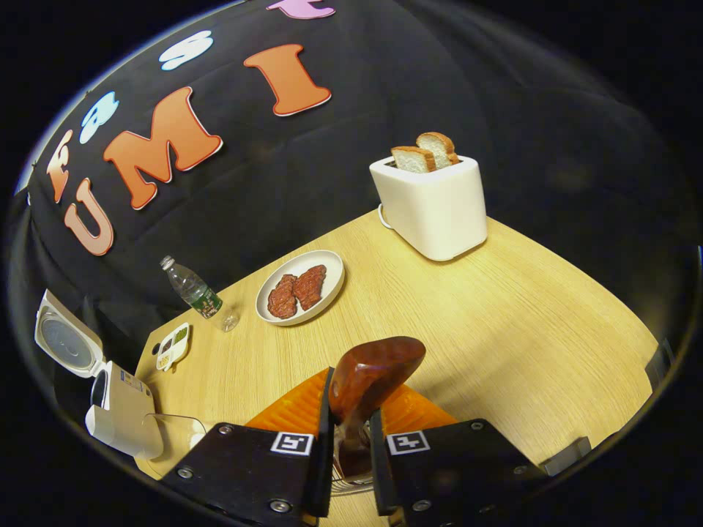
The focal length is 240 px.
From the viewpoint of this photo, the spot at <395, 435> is 65 millimetres away.
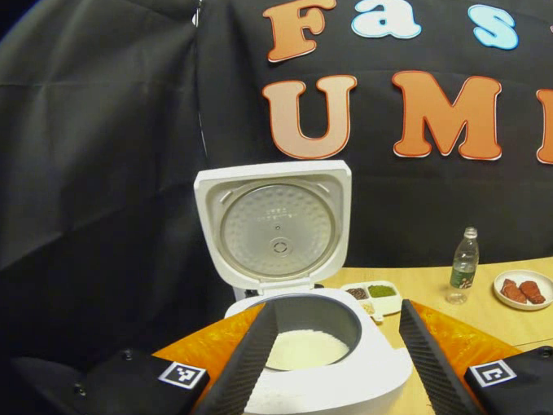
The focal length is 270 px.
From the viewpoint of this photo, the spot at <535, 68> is 381 millimetres away.
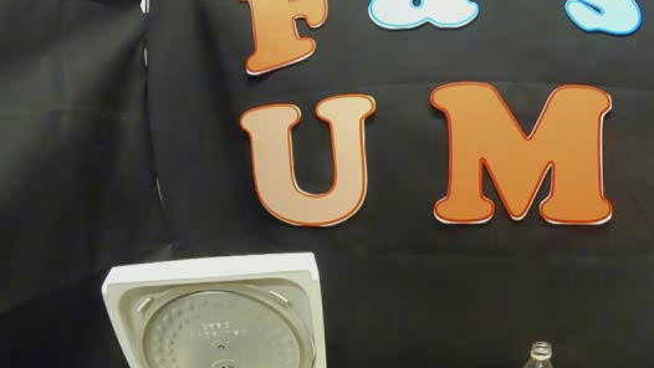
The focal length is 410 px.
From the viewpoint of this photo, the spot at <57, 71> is 736 millimetres away.
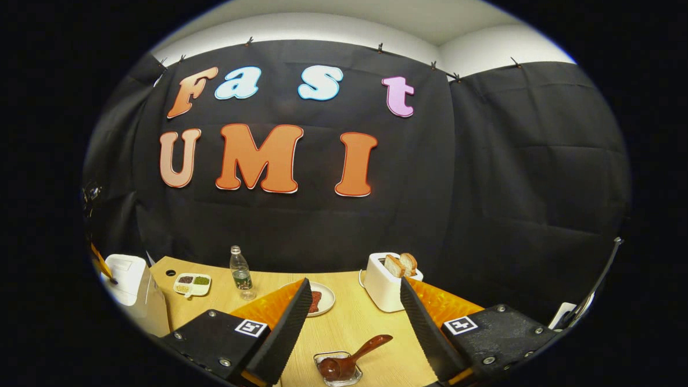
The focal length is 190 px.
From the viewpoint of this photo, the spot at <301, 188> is 745 millimetres away.
